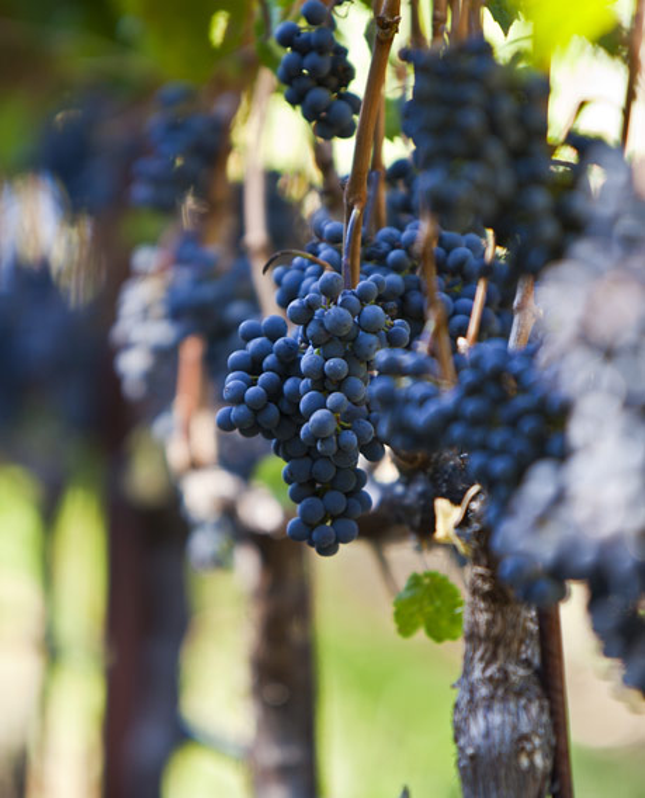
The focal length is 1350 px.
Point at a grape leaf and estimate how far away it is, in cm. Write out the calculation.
Pixel: (429, 607)
Endpoints: (401, 590), (461, 628)
Apparent size = sqrt((461 - 401)^2 + (628 - 590)^2) = 71 px
Actual size ≈ 4.8 cm
Distance from the camera = focal length * actual size / apparent size = 1350 * 4.8 / 71 = 91.3 cm
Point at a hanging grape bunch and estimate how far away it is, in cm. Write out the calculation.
Pixel: (316, 401)
Endpoints: (314, 547), (328, 271)
Apparent size = sqrt((328 - 314)^2 + (547 - 271)^2) = 276 px
Actual size ≈ 15.4 cm
Distance from the camera = focal length * actual size / apparent size = 1350 * 15.4 / 276 = 75.3 cm
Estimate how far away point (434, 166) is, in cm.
66.6
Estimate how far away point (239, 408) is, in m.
0.746
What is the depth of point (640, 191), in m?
0.606
